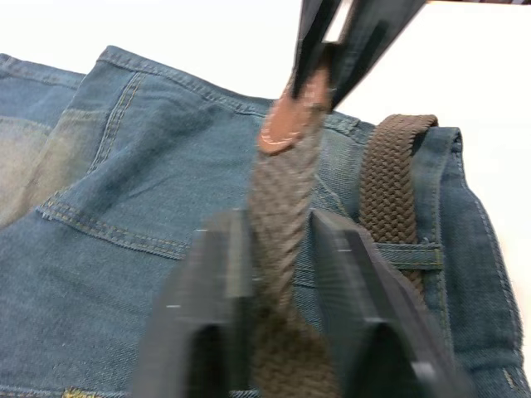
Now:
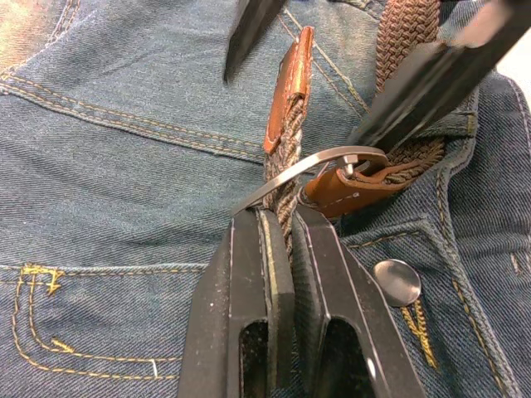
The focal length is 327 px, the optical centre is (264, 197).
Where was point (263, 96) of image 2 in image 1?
hidden
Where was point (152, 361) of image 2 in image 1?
out of view
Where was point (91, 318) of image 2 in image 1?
out of view
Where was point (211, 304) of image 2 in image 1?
on the gripper
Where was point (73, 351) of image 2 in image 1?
out of view
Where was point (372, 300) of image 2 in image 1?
on the gripper
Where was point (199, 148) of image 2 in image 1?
hidden
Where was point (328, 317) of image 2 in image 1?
on the gripper
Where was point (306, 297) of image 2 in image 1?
on the gripper
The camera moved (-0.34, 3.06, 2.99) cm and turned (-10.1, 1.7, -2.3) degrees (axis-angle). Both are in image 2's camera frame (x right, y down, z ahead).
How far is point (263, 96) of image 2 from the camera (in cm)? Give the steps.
Match in image 1: hidden, so can't triangulate
Estimated depth ≈ 17.9 cm
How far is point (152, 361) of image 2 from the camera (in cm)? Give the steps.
Match in image 1: out of view, so can't triangulate
Estimated depth ≈ 11.4 cm
